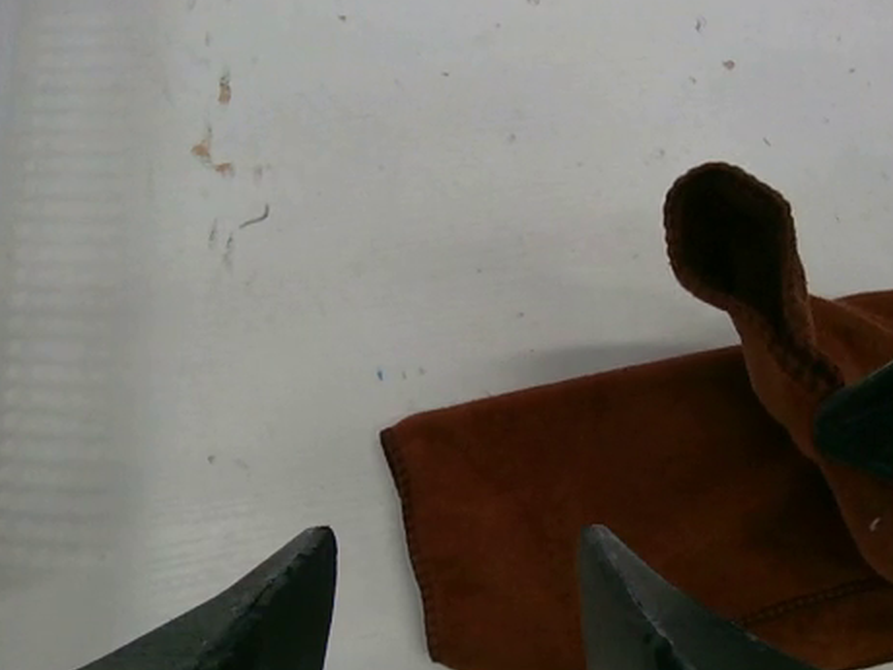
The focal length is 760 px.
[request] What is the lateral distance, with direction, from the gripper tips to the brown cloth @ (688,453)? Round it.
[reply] 0.09 m right
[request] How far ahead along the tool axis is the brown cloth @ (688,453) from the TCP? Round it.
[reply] approximately 0.13 m
